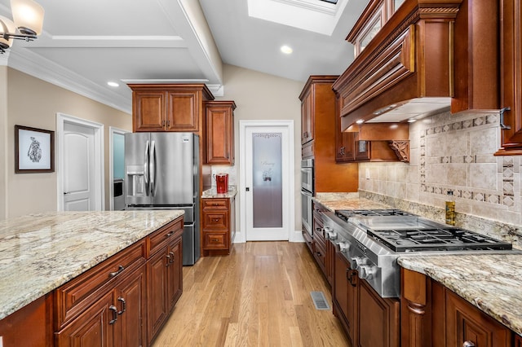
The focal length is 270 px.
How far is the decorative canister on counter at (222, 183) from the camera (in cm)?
412.5
